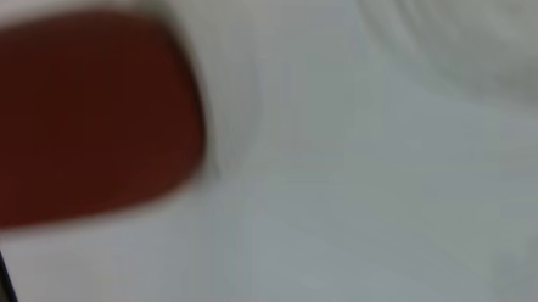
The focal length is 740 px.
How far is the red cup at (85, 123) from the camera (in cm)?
29.2
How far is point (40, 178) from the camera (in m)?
0.275
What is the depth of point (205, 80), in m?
0.304
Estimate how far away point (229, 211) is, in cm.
32.6
